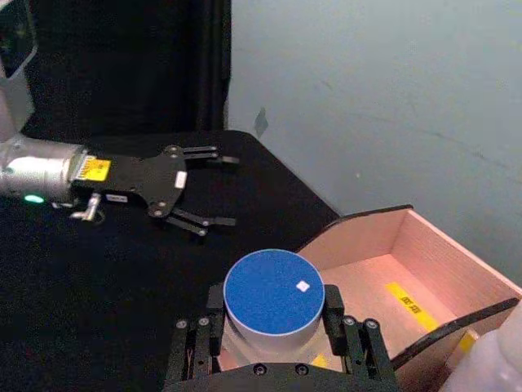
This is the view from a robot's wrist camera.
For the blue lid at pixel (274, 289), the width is 4.7 cm.
